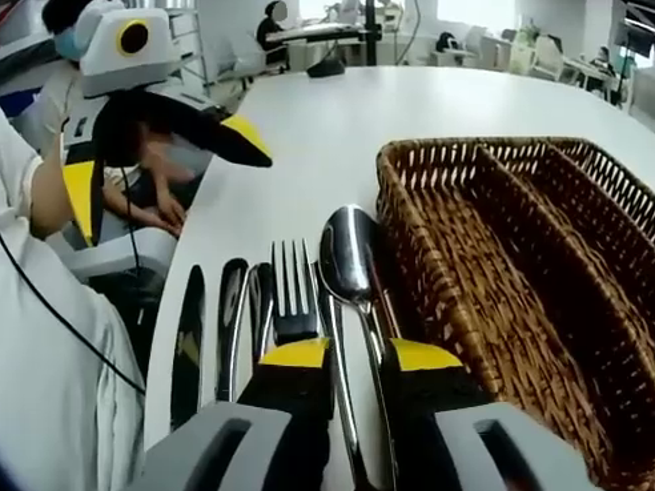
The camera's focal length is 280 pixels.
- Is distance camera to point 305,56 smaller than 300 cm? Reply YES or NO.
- YES
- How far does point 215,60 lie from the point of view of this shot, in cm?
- I'd estimate 278.9 cm.
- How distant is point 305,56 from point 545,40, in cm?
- Best guess: 269.4 cm.
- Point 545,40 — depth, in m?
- It's 1.775 m away.
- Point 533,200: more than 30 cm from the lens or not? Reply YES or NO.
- NO
